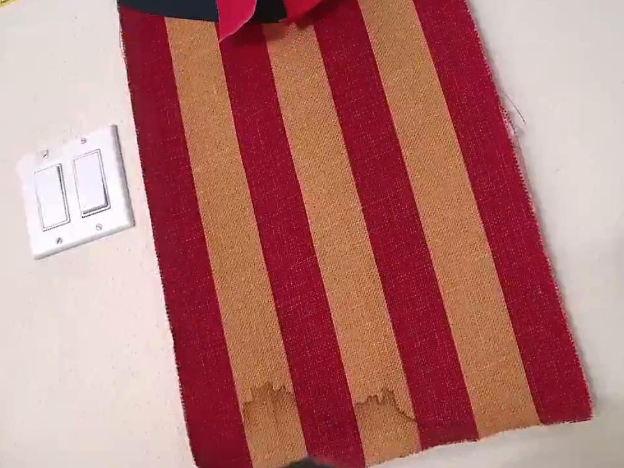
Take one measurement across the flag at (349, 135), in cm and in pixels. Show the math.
True size ~ 34.1 cm
Edges: (147, 196), (496, 91)
Apparent size = sqrt((496 - 147)**2 + (196 - 91)**2) = 364 px
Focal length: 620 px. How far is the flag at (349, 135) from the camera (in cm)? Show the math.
Depth = focal length * true size / apparent size = 620 * 34.1 / 364 = 58.1 cm
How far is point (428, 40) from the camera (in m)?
0.569
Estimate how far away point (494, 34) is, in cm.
56.5
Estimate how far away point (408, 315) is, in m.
0.543
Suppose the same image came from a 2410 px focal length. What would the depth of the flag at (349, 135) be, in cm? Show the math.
Depth = focal length * true size / apparent size = 2410 * 34.1 / 364 = 225.8 cm
